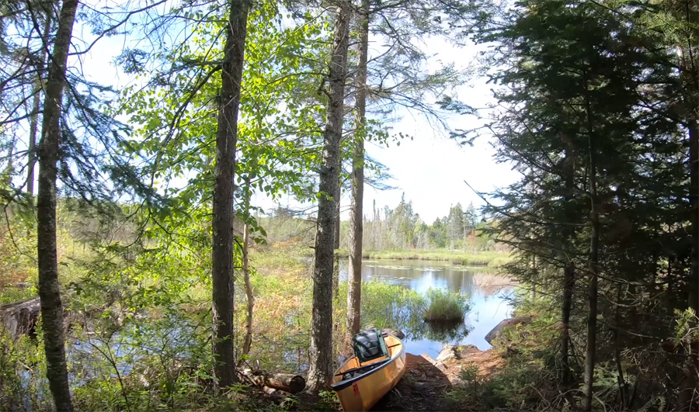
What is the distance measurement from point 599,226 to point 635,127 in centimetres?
106

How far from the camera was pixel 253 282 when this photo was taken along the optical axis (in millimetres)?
11992

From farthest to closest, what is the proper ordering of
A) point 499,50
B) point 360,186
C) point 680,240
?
1. point 360,186
2. point 499,50
3. point 680,240

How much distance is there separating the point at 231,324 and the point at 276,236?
5719 mm

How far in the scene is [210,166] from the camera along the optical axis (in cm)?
536

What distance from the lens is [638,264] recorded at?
13.3 ft

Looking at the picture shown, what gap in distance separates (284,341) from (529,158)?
590 centimetres

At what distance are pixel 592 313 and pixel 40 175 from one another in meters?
5.01

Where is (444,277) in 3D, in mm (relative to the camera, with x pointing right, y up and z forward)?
(6235, -4682, 26516)

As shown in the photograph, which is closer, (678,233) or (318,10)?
(678,233)

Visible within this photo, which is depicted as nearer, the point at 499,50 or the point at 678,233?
the point at 678,233

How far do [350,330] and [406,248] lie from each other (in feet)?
134

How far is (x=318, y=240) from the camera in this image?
6.25 m

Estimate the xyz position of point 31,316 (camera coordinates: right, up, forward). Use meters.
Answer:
(-6.16, -2.15, 7.84)

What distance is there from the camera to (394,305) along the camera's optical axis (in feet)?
46.4

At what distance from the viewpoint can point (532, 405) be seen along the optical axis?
4.91 meters

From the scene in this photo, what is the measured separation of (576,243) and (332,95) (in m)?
4.07

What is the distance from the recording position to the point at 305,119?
7.23 meters

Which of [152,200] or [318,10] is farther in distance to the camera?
[318,10]

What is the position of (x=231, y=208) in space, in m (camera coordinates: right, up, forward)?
(-1.41, -0.03, 4.82)

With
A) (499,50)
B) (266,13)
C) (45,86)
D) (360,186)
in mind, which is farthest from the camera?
(360,186)

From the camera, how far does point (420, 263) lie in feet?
121

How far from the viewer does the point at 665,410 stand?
3717mm
